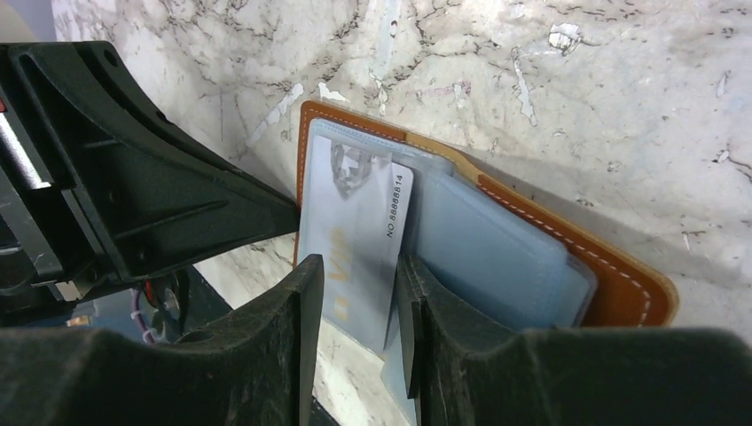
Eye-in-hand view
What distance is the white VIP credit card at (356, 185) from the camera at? 6.0 inches
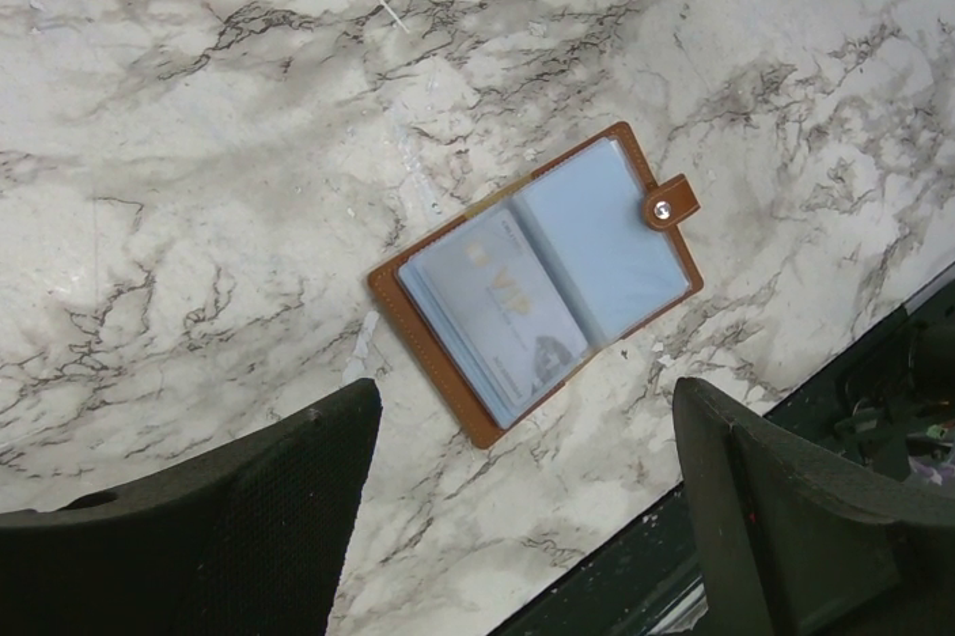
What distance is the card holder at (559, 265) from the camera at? 12.0 inches
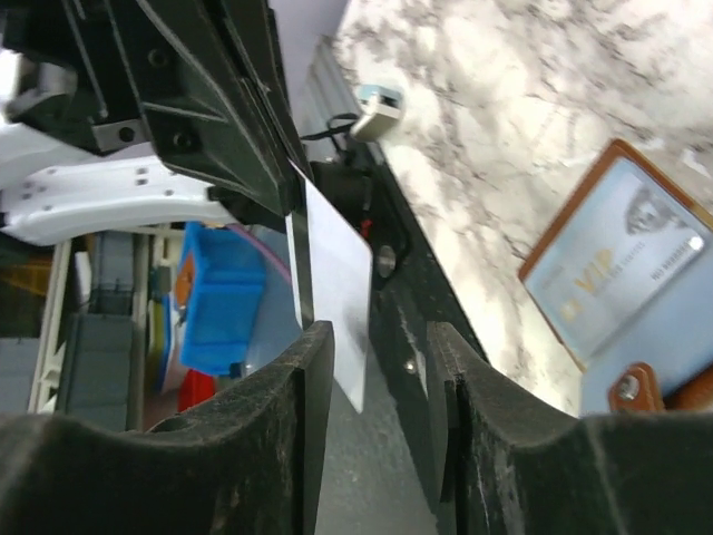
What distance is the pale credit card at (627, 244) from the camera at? 9.4 inches
